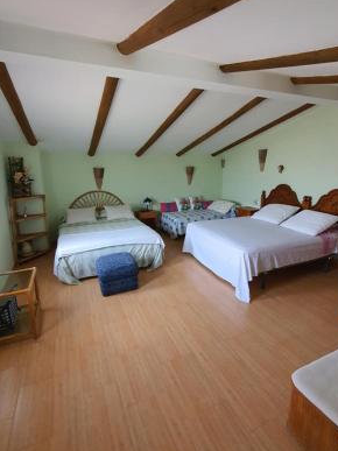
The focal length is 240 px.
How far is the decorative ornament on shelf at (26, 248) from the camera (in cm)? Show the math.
Edges: (25, 240), (25, 258)
True span ≈ 30.0 cm
Span in the image = 258 − 240 = 18 px
Distance = focal length × true span / span in the image = 240 × 30.0 / 18 = 400.0 cm
